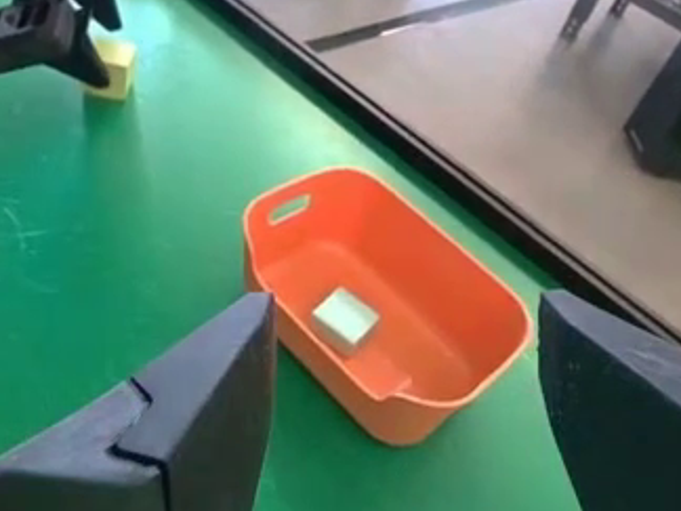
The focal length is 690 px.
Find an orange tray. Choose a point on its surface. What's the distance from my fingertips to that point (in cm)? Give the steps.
Where the fingertips would meet: pixel (425, 331), depth ≈ 10.9 cm
Orange tray: pixel (335, 230), depth ≈ 43.4 cm
Ahead = object depth - fingertip depth = 43.4 - 10.9 = 32.5 cm
Right of the fingertips ≈ -2.5 cm
Down from the fingertips ≈ -0.8 cm
Total distance = √(ahead² + right² + down²) = √(32.5² + (-2.5)² + (-0.8)²) = 32.6 cm
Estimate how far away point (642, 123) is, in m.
2.587
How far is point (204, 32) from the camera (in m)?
0.603
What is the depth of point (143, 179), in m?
0.448
